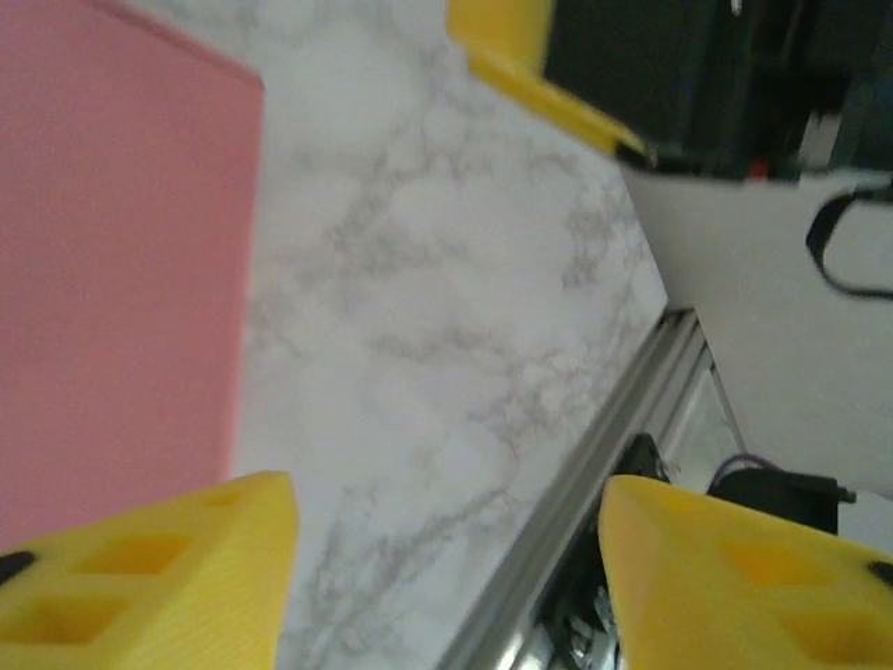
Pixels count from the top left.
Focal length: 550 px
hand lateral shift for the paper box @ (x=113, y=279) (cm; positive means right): -13
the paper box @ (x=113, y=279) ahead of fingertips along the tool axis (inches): 5
